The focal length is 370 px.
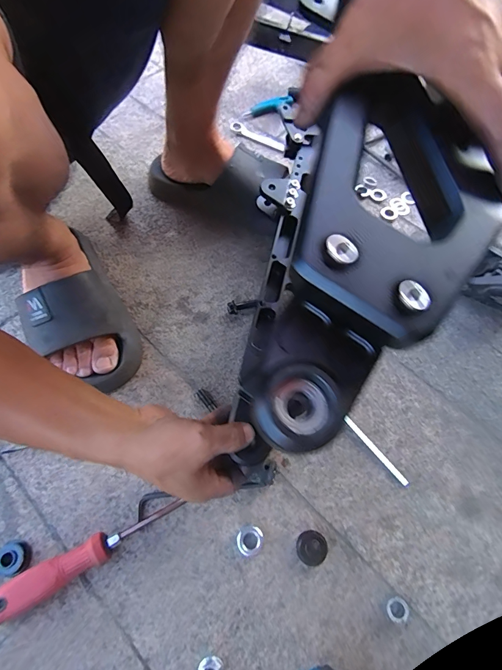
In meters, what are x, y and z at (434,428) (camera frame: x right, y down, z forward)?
(0.210, 0.107, 0.419)

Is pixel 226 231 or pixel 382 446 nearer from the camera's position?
pixel 382 446

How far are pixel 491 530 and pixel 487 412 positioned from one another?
0.410ft

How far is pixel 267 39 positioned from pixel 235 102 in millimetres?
109

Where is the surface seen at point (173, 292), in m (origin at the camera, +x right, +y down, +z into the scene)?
(-0.105, -0.058, 0.497)

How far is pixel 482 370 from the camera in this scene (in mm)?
449

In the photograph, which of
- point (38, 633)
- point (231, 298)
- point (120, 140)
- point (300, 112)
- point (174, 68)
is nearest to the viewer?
point (300, 112)

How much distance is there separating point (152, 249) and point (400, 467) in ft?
1.41

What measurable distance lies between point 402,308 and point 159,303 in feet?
1.24

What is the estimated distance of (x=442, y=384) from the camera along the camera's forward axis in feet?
1.45

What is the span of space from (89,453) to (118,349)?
18.4 centimetres

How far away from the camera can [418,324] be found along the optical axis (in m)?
0.17

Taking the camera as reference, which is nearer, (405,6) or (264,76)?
(405,6)

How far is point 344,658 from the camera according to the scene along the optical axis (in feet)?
1.08

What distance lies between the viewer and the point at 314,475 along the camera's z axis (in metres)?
0.40

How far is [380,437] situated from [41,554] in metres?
0.37

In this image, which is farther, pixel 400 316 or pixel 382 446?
pixel 382 446

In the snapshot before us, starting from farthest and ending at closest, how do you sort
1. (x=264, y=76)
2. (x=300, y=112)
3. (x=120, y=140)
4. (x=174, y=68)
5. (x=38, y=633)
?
(x=264, y=76), (x=120, y=140), (x=174, y=68), (x=38, y=633), (x=300, y=112)

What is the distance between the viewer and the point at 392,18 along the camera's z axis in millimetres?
187

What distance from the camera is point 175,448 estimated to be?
0.28m

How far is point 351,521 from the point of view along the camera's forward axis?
378 mm

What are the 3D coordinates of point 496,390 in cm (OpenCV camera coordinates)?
(29.3, 6.6, 43.8)

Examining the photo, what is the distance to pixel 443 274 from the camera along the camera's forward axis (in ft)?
0.57
